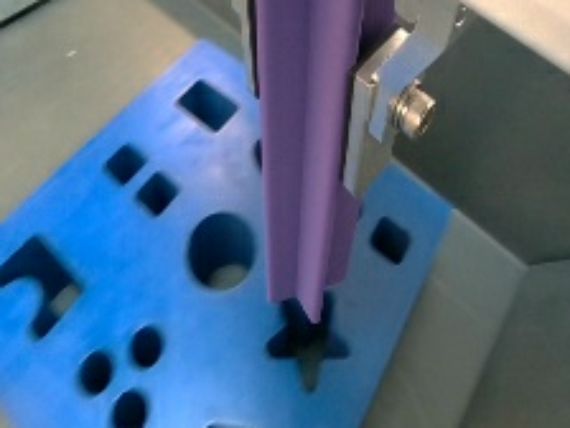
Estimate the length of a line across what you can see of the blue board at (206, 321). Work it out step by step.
True size ~ 22.9 cm
Opposite edges: (26, 203), (360, 422)
Size in the image = sqrt((360 - 26)**2 + (422 - 203)**2) = 399 px
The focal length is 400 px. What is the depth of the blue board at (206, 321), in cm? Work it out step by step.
Depth = focal length * true size / size in the image = 400 * 22.9 / 399 = 23.0 cm
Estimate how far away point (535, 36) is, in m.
0.065
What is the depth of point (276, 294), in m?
0.198
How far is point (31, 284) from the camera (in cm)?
22.9
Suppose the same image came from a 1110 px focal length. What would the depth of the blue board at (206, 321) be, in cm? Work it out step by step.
Depth = focal length * true size / size in the image = 1110 * 22.9 / 399 = 63.7 cm
